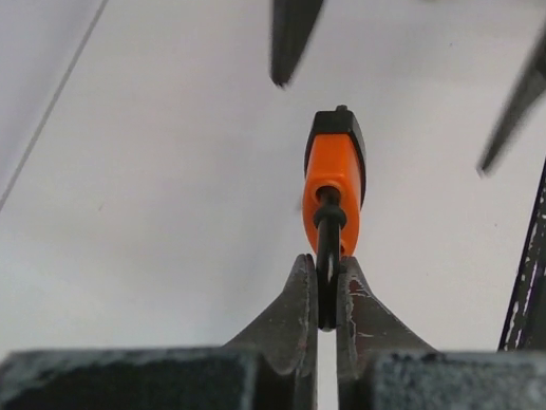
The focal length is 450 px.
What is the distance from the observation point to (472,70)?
0.491 m

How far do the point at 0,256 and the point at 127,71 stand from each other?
0.320m

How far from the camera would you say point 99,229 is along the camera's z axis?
2.089 feet

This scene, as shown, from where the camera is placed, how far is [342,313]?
9.5 centimetres

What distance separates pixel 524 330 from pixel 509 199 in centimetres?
12.9

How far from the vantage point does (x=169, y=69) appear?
0.682 m

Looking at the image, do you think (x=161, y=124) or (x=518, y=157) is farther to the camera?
(x=161, y=124)

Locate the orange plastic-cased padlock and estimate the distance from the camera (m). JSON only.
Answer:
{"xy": [334, 171], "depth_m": 0.151}

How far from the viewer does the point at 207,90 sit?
25.16 inches

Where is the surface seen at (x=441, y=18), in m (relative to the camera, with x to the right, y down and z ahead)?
(0.205, -0.226, 0.528)

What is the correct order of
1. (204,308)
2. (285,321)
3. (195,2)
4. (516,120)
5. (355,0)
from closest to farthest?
1. (285,321)
2. (516,120)
3. (204,308)
4. (355,0)
5. (195,2)

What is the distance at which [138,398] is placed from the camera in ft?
0.111

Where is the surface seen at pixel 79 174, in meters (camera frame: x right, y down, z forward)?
(-0.270, -0.042, 0.685)

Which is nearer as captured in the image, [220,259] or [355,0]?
[220,259]

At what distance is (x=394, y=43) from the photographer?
1.783 ft

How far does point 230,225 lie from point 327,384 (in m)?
0.480

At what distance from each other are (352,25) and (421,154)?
8.15 inches

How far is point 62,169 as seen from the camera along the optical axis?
2.302ft
